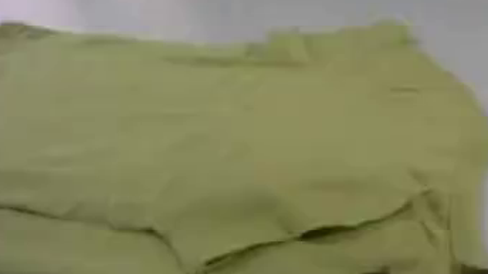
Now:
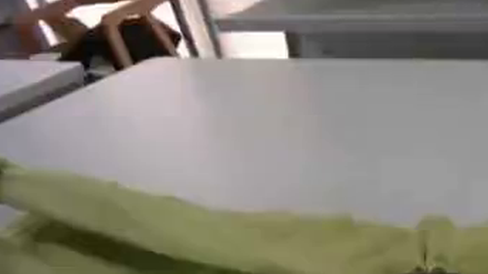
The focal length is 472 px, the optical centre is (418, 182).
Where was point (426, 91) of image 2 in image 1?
[336, 7]
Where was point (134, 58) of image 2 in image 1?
out of view
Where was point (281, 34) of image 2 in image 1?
out of view
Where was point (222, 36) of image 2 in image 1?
out of view
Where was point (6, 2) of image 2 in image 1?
out of view
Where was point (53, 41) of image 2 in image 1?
out of view
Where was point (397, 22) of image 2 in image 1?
out of view
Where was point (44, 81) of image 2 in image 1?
out of view
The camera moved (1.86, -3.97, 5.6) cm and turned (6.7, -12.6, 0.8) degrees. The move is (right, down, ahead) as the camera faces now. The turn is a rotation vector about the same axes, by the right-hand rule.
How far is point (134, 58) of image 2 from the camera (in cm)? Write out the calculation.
In image 1: out of view, so can't triangulate
Depth ≈ 193.3 cm
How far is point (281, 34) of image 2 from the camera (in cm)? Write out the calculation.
In image 1: out of view, so can't triangulate
Depth ≈ 191.1 cm
